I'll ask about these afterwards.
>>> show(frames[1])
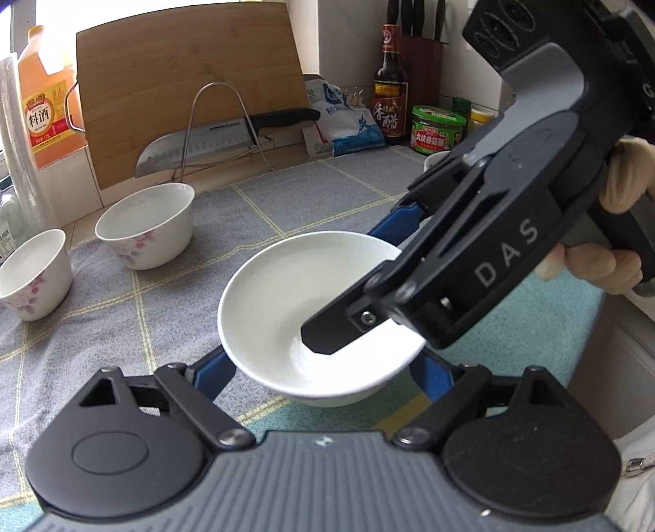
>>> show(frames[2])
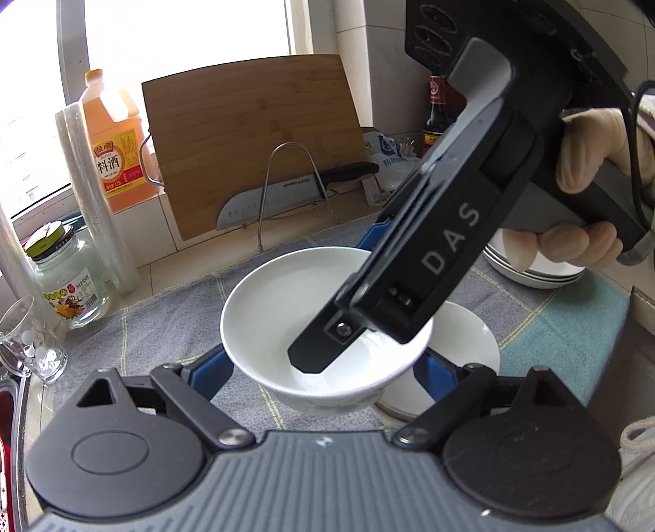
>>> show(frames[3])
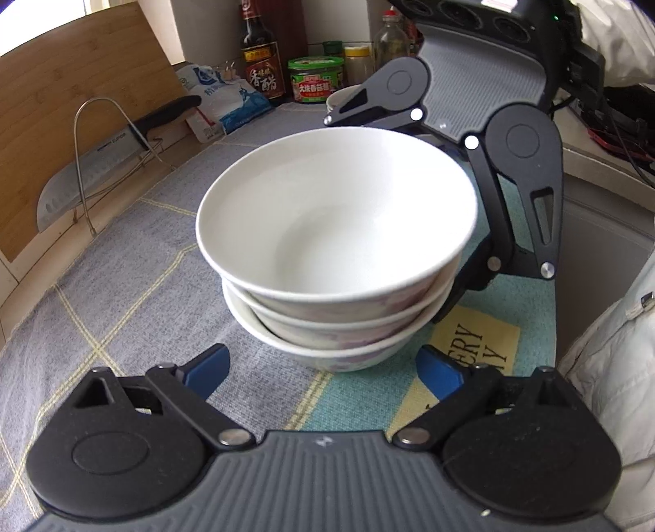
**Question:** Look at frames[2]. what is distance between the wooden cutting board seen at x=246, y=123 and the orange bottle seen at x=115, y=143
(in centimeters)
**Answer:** 21 cm

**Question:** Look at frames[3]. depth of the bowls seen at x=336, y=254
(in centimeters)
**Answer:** 16 cm

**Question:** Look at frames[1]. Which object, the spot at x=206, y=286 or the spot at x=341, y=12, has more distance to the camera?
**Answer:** The spot at x=341, y=12

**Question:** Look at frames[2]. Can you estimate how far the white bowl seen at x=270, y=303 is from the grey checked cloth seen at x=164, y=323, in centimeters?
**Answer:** 24 cm

